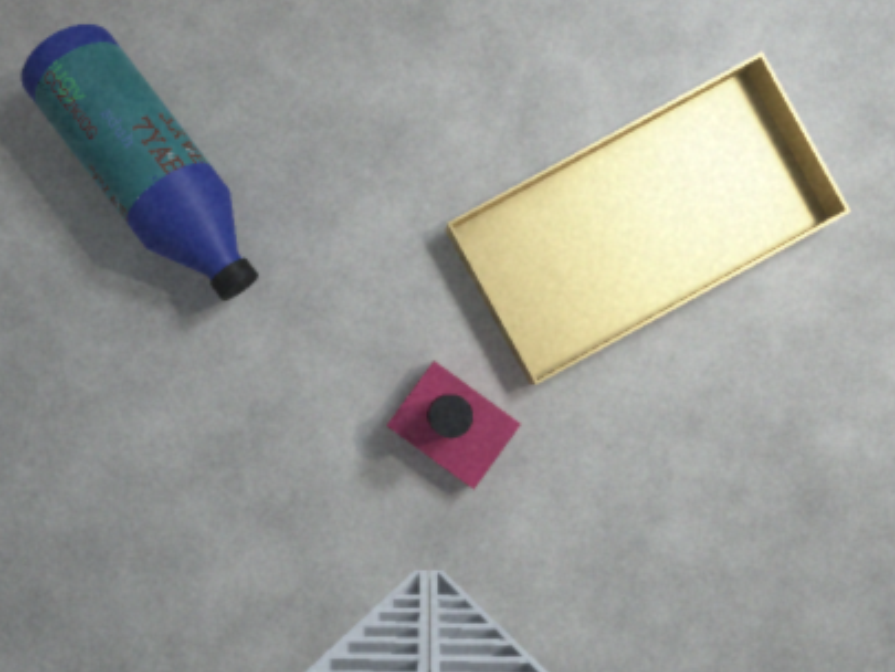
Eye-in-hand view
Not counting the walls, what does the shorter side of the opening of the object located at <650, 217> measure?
123 mm.
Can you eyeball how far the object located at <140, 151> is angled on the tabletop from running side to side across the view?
52°.
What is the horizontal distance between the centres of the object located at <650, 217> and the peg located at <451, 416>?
196 mm.
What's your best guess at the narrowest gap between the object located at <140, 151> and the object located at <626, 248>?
133 mm.
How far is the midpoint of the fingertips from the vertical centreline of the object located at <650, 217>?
239 mm.
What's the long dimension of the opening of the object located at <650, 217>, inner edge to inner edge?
247 mm.
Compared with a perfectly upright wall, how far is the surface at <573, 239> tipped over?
90°.
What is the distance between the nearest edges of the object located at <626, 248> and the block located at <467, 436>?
28 mm.
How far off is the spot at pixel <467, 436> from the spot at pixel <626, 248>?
179 mm.
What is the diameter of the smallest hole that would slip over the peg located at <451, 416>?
28 mm.
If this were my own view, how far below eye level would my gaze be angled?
84°.
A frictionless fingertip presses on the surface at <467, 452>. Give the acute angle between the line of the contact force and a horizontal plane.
90°.
